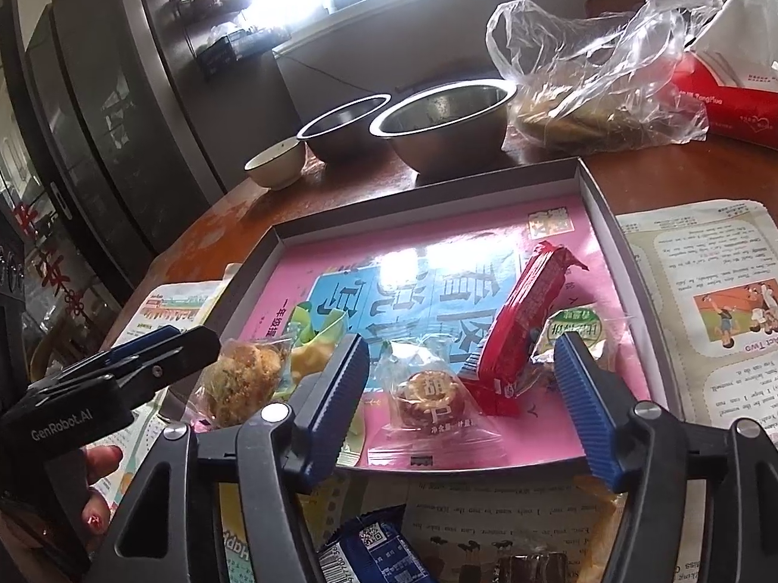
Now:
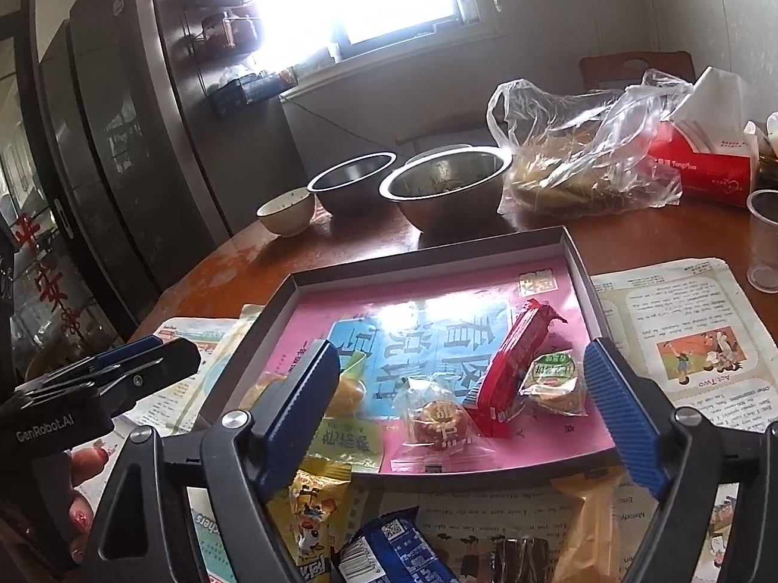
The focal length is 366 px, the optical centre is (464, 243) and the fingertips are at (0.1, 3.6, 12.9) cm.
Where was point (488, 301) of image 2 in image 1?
[492, 245]
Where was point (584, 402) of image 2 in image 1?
[617, 371]
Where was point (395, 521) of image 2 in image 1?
[375, 526]
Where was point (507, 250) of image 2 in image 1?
[513, 186]
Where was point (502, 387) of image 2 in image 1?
[509, 353]
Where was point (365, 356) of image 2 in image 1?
[346, 314]
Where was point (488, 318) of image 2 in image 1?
[492, 265]
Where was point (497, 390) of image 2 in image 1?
[502, 356]
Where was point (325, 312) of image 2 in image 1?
[309, 266]
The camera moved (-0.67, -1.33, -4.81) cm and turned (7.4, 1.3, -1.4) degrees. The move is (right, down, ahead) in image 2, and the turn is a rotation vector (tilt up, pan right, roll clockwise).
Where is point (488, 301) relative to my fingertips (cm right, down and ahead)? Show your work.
In image 1: (492, 245)
Lens distortion: small
Without the rotation = (492, 245) rotated by (-7.4, -1.3, 1.4) degrees = (483, 293)
Parallax in y = 293 - 301 = -8 px, too small to triangulate
Depth by eye ~ 31.4 cm
Right of the camera = (x - centre x) * depth / focal length = (488 - 464) * 31.4 / 366 = 2.1 cm
Down from the camera = (y - centre y) * depth / focal length = (301 - 243) * 31.4 / 366 = 5.0 cm
From the fingertips = (right, down, depth) - fingertips = (2.1, 5.0, 31.4) - (0.1, 3.6, 12.9) = (2.0, 1.4, 18.5) cm
Between the fingers? no
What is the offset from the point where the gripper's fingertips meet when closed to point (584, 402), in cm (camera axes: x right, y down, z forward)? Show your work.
In image 1: (617, 371)
Lens distortion: too large to triangulate
Depth by eye ~ 19.9 cm
Right of the camera ~ 7.3 cm
Down from the camera ~ 9.7 cm
From the fingertips = (right, down, depth) - fingertips = (7.3, 9.7, 19.9) - (0.1, 3.6, 12.9) = (7.2, 6.1, 7.0) cm
Between the fingers? no
